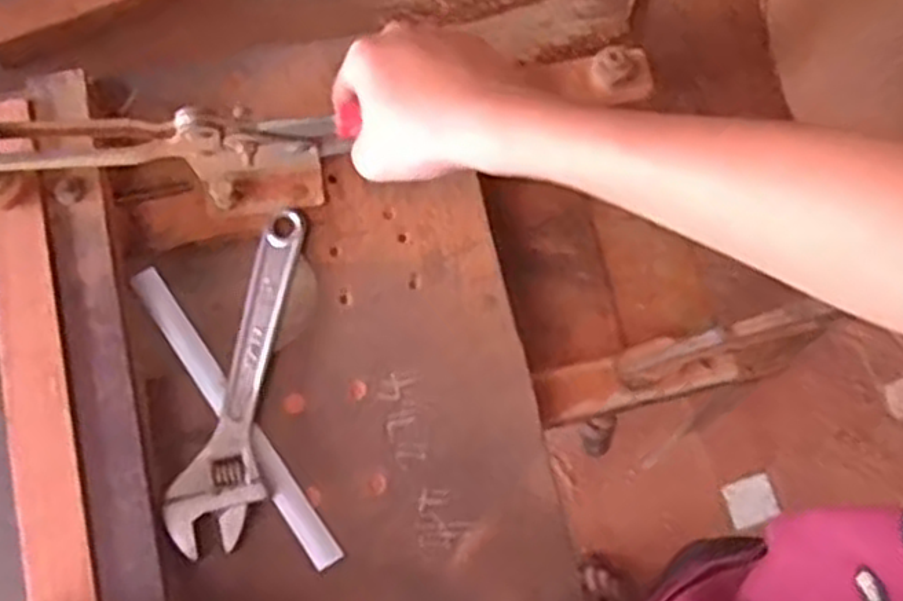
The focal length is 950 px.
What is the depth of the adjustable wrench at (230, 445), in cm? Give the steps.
Edges: (304, 217), (180, 550)
Physical size across the view ≈ 20.0 cm
Size in the image = √((304 - 180)² + (550 - 217)²) = 355 px
Depth = focal length · physical size / size in the image = 950 · 20.0 / 355 = 53.5 cm
